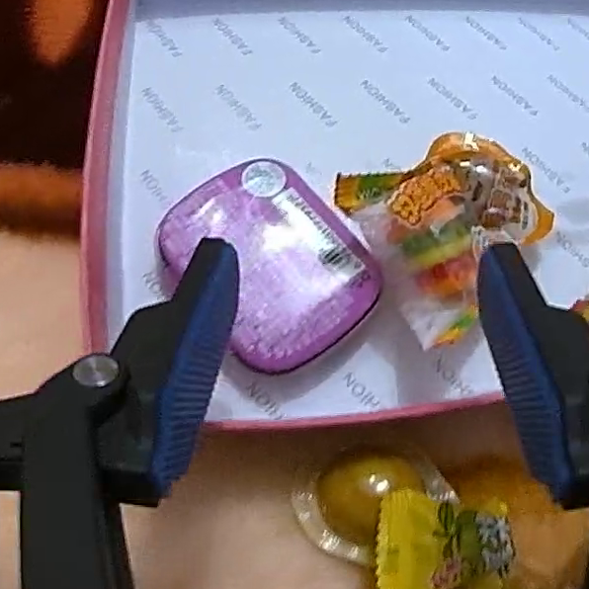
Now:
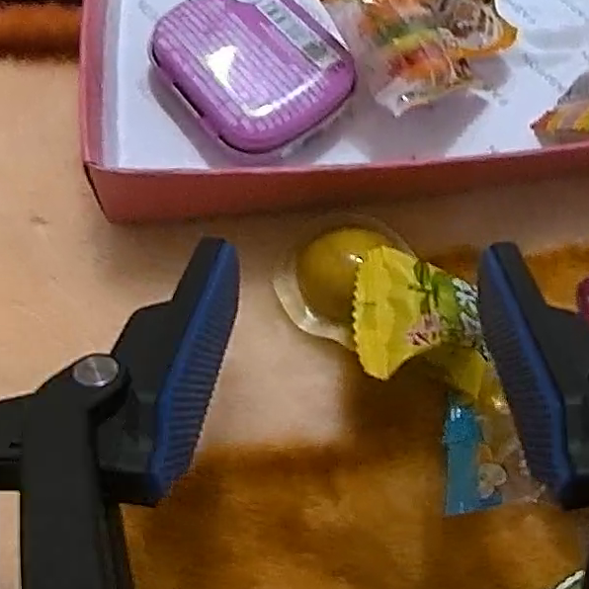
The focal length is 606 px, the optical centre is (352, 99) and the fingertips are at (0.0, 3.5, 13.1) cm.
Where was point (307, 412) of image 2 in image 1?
out of view
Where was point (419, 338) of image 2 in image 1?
[440, 582]
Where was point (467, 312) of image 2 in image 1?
[489, 548]
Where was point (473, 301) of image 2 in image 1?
[496, 533]
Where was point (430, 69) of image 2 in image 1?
[461, 287]
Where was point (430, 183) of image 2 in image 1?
[457, 406]
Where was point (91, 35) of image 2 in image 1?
[92, 209]
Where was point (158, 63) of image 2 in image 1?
[166, 264]
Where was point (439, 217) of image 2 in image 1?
[464, 427]
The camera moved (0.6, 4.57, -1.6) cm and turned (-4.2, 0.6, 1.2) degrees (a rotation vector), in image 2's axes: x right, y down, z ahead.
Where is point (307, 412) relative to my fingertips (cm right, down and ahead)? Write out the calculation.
In image 1: out of view, so can't triangulate
Estimated depth ~ 13.6 cm
Right of the camera ~ -1.1 cm
Down from the camera ~ 7.8 cm
From the fingertips = (right, down, depth) - fingertips = (-1.1, 7.8, 13.6) - (0.0, 3.5, 13.1) = (-1.1, 4.3, 0.5) cm
Between the fingers? no
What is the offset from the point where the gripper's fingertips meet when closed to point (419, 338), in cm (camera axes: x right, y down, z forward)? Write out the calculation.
In image 1: (440, 582)
Lens distortion: too large to triangulate
Estimated depth ~ 12.6 cm
Right of the camera ~ 1.5 cm
Down from the camera ~ 5.3 cm
From the fingertips = (right, down, depth) - fingertips = (1.5, 5.3, 12.6) - (0.0, 3.5, 13.1) = (1.5, 1.8, -0.5) cm
Between the fingers? maybe
